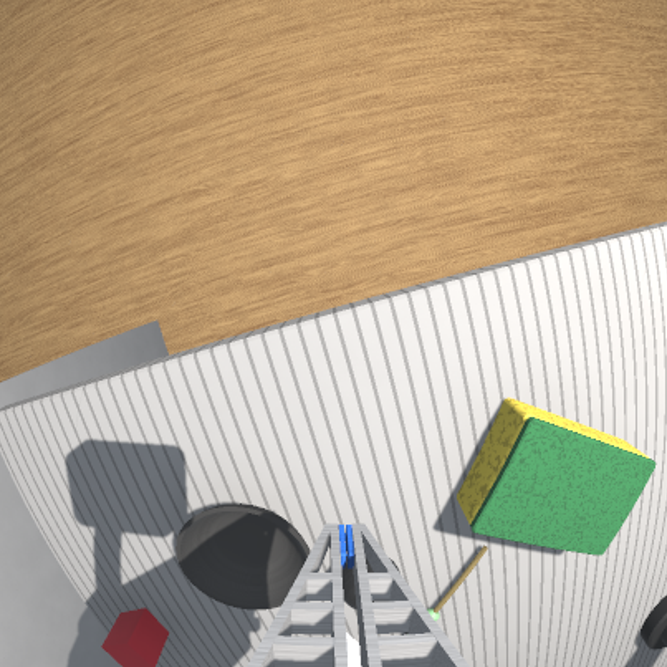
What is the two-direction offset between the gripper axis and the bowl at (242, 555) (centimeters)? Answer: left by 5.9, then down by 9.5
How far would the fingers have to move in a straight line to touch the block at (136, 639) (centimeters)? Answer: 23.8
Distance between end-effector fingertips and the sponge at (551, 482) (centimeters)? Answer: 13.4
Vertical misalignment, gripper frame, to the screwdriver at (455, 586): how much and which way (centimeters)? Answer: down by 12.2
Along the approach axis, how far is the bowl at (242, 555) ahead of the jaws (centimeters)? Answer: 10.0
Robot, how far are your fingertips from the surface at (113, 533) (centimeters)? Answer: 21.0
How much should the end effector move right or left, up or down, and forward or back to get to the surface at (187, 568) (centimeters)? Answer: left by 9.0, then down by 9.3, then forward by 7.9
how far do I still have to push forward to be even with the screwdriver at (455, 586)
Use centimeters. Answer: 9.3
